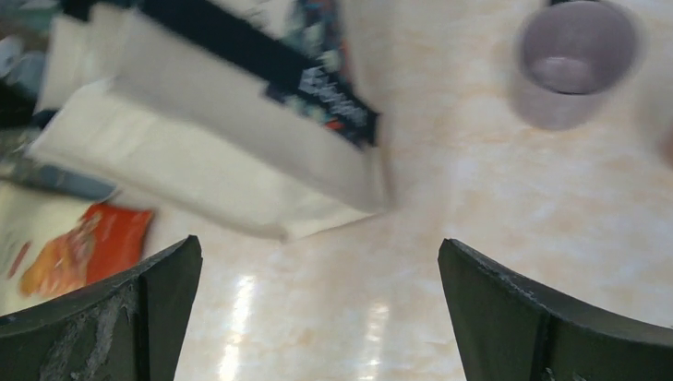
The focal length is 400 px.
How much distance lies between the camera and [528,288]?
0.316 feet

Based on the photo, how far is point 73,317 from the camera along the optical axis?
0.08 metres

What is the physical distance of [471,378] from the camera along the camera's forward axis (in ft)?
0.39

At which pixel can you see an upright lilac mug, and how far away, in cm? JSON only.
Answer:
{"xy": [571, 56], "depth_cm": 40.0}

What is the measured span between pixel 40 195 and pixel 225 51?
46.0 centimetres

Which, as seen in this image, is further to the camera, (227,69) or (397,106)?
(397,106)

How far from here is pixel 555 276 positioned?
0.37 metres

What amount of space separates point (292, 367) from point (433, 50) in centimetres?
38.4

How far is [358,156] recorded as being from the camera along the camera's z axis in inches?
15.22

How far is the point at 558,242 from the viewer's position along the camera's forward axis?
374 millimetres

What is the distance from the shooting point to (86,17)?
0.41 m

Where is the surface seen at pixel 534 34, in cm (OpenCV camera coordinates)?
(17.9, -14.1, 36.0)

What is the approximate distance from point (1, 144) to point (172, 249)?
0.72 metres

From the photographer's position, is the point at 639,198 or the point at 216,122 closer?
the point at 216,122

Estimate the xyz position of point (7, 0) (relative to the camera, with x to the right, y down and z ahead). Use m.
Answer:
(-0.611, -0.354, 0.726)

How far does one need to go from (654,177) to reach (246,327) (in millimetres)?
432

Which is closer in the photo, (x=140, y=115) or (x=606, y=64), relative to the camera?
(x=140, y=115)

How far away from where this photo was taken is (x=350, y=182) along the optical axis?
371 millimetres
